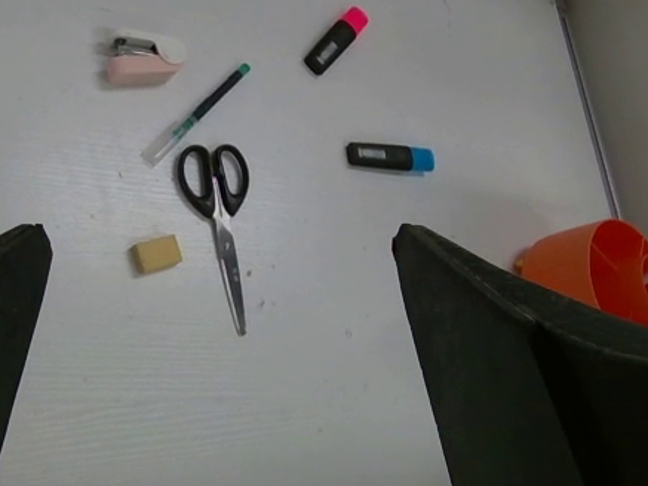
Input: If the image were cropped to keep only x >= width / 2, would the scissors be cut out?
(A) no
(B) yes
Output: (B)
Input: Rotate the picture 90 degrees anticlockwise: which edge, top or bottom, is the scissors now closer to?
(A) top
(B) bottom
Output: (B)
